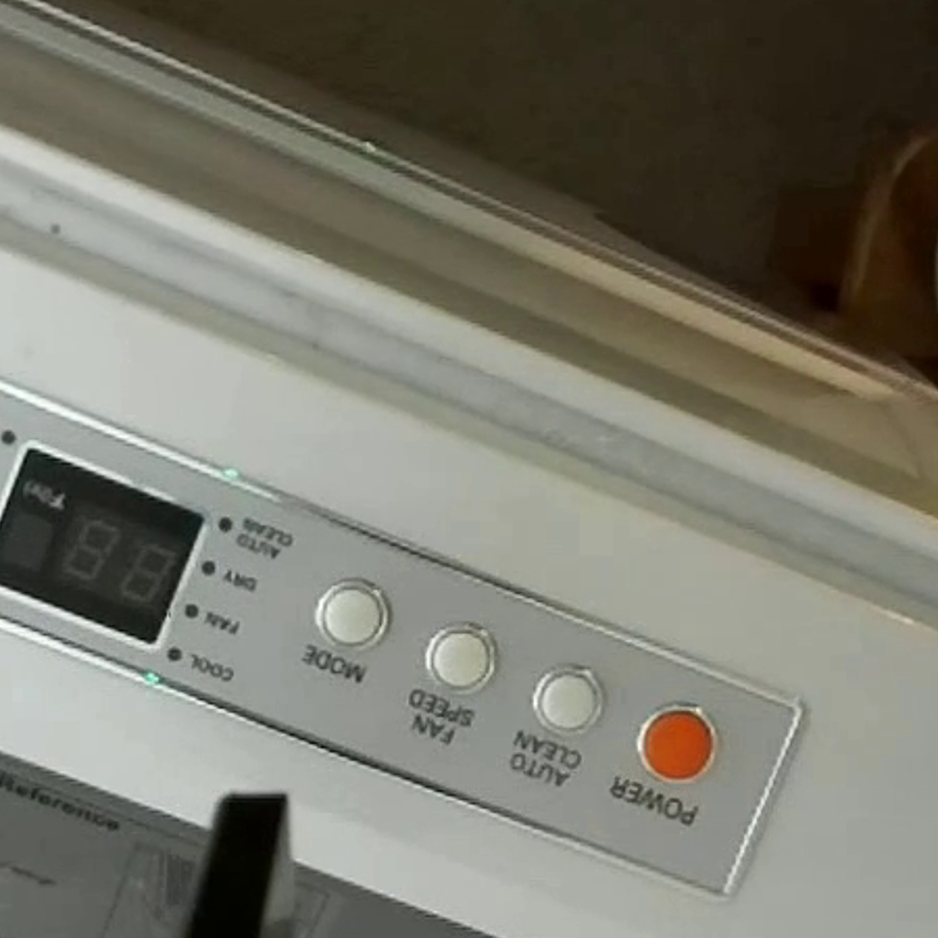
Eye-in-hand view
When the red button at [676, 745] is pulled away from the dark display, which side of the red button at [676, 745] goes last, right or left?
Answer: left
Would a person facing the camera see the red button at [676, 745] to the left of the dark display?
Answer: yes
